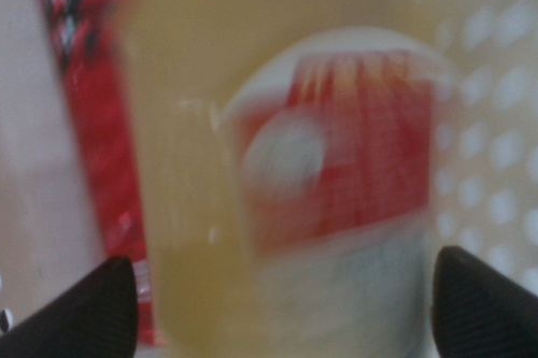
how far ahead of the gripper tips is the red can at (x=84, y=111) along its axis Estimated 9.0 centimetres.
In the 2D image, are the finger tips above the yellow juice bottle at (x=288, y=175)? No.
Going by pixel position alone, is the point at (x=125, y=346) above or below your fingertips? The point at (x=125, y=346) appears below the fingertips in the photo.
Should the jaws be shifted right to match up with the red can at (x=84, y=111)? No.
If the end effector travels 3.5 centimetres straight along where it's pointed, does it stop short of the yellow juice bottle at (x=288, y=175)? Yes.
